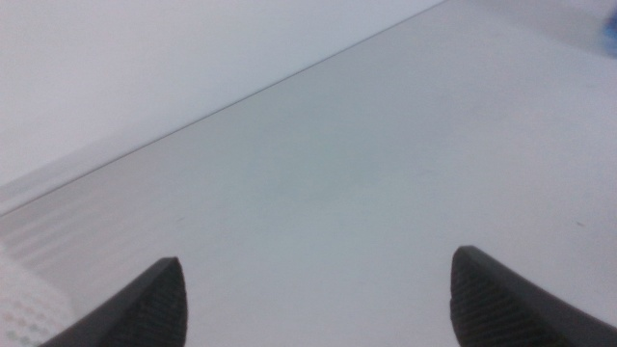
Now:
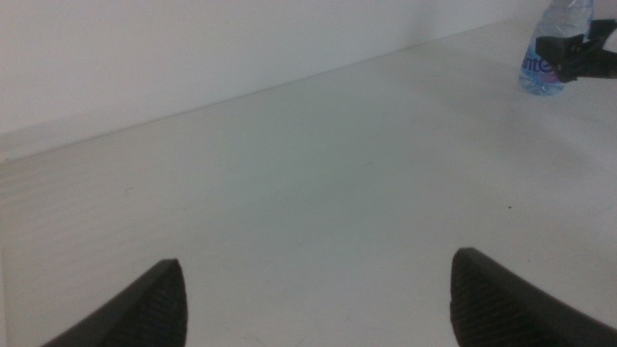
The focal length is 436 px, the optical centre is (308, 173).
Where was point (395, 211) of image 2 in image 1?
[477, 239]
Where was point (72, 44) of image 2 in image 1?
[107, 72]
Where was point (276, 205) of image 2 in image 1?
[346, 233]
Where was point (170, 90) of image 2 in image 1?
[214, 93]
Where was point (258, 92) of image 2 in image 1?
[307, 72]
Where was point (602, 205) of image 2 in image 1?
out of view
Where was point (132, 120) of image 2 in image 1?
[179, 128]
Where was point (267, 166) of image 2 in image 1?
[330, 179]
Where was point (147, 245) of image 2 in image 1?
[223, 287]
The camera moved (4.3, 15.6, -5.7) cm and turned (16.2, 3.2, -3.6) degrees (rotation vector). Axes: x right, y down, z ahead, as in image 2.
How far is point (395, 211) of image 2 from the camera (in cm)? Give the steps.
Match in image 1: (477, 239)
Lens distortion: small
Corrected for the turn = (477, 239) rotated by (-16.2, -3.2, 3.6) degrees = (455, 383)
Disparity in y = 383 - 211 = 172 px
Pixels from centre = 383 - 173 = 210 px
Depth = (focal length * move down - pixels from centre * move ahead) / disparity = (436 * 15.6 - 210 * (-5.7)) / 172 = (6801.6 - (-1197)) / 172 = 7998.6 / 172 = 46.5 cm
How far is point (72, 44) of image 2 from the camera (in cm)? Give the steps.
Match in image 1: (107, 72)
Lens distortion: small
Corrected for the turn = (107, 72) rotated by (-16.2, -3.2, 3.6) degrees = (86, 183)
Disparity in y = 183 - 44 = 139 px
Pixels from centre = 183 - 173 = 10 px
Depth = (focal length * move down - pixels from centre * move ahead) / disparity = (436 * 15.6 - 10 * (-5.7)) / 139 = (6801.6 - (-57)) / 139 = 6858.6 / 139 = 49.3 cm
